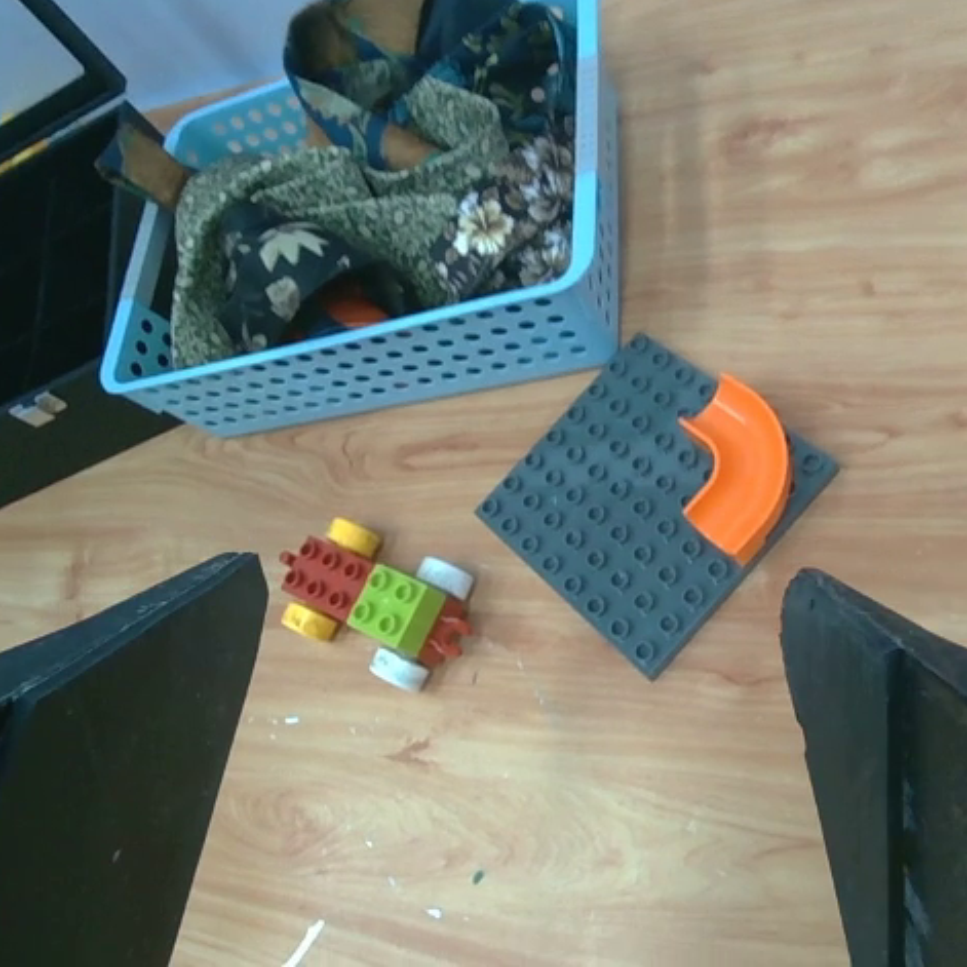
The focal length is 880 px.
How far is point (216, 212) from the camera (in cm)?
48.2
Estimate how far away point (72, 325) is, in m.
0.581
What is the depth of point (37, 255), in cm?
62.9
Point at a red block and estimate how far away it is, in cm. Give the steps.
Position in the image: (327, 571)
Endpoints: (305, 603), (335, 545)
Size in pixels = sqrt((335 - 305)**2 + (603 - 545)**2) = 65 px
True size ~ 3.3 cm
Distance = focal length * true size / size in pixels = 880 * 3.3 / 65 = 44.7 cm
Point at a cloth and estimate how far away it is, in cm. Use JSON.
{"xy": [411, 216], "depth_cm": 44.1}
